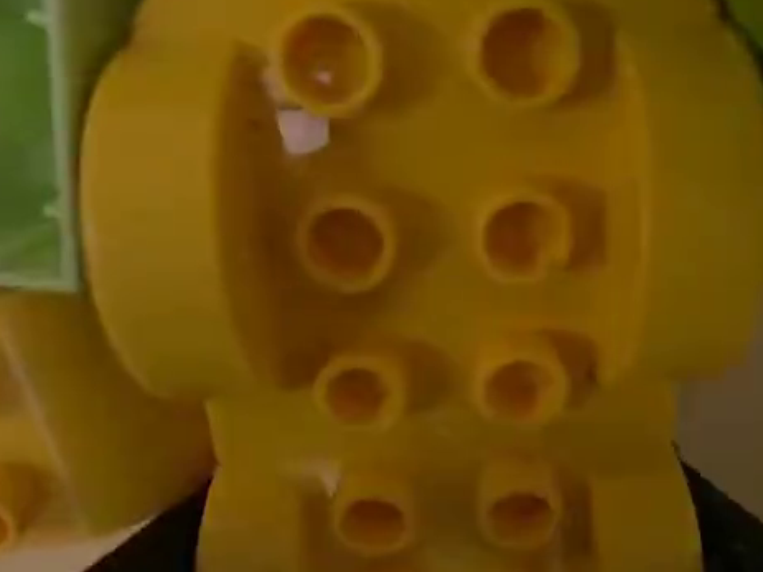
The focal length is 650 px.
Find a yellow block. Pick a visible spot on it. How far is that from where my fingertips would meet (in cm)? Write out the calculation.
Where the fingertips would meet: pixel (454, 502), depth: about 9.5 cm
Yellow block: pixel (424, 318), depth: about 6.1 cm
Ahead = object depth - fingertip depth = 6.1 - 9.5 = -3.4 cm
Right of the fingertips: about -0.3 cm
Down from the fingertips: about -3.0 cm
Total distance = sqrt(ahead^2 + right^2 + down^2) = sqrt((-3.4)^2 + (-0.3)^2 + (-3.0)^2) = 4.5 cm
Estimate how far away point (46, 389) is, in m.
0.069
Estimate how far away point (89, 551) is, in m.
0.101
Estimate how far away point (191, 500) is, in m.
0.080
